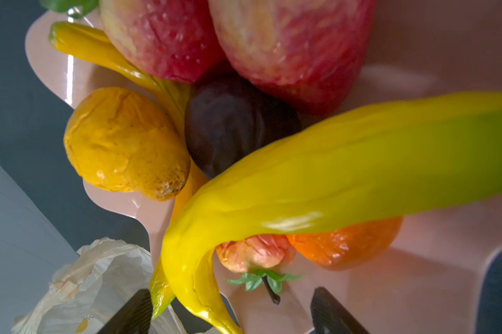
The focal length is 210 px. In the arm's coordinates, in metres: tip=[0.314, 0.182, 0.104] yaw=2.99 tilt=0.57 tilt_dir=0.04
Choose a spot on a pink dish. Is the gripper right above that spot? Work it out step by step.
Pink dish: pixel (443, 47)
Where the gripper would land: (254, 253)
Offset right in the image ≈ 0.044 m
Offset up in the image ≈ 0.093 m
Image right, in the arm's axes = (cos(yaw), sin(yaw)) = (cos(2.99), sin(2.99)) = (-0.989, 0.151)
Image up, in the arm's axes = (-sin(yaw), cos(yaw)) = (-0.151, -0.989)
Move = offset right · image right + offset up · image up = 0.044 · (-0.989, 0.151) + 0.093 · (-0.151, -0.989) = (-0.058, -0.085) m
New position = tip + move = (0.314, 0.182) + (-0.058, -0.085) = (0.256, 0.097) m
Distance to move = √((-0.058)² + (-0.085)²) = 0.103 m
Lined up (within 0.02 m)? 0.103 ≥ 0.02, so no
